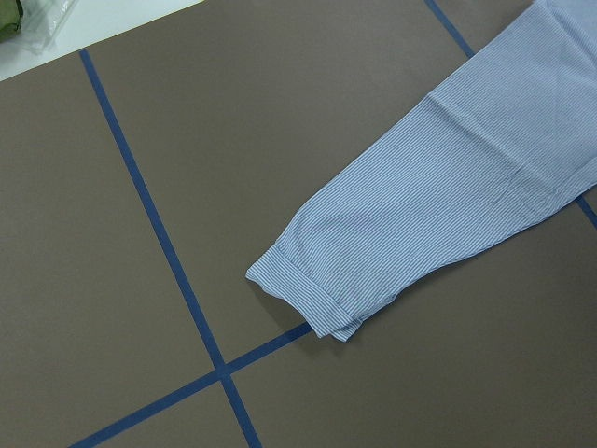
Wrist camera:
how far is it the surface at x=327, y=300 to the surface at x=577, y=114
A rough figure will do. Use a full sentence.
Answer:
The 3D distance between the surface at x=327, y=300 and the surface at x=577, y=114 comes to 14 in.
The surface at x=343, y=380 and the surface at x=577, y=114: which one is nearer to the camera? Use a full sentence.
Answer:
Of the surface at x=343, y=380 and the surface at x=577, y=114, the lower depth value goes to the surface at x=343, y=380.
does the surface at x=70, y=58 exceed 9.7 in in distance from the camera
Answer:
yes
What distance separates the surface at x=553, y=346 from the camera? A rough figure will do. Use a full sentence.
Answer:
The surface at x=553, y=346 is at a depth of 16 in.
The surface at x=327, y=300 — depth? A rough figure will do. Use a full sentence.
Answer:
Seen from the camera, the surface at x=327, y=300 lies at a depth of 16 in.
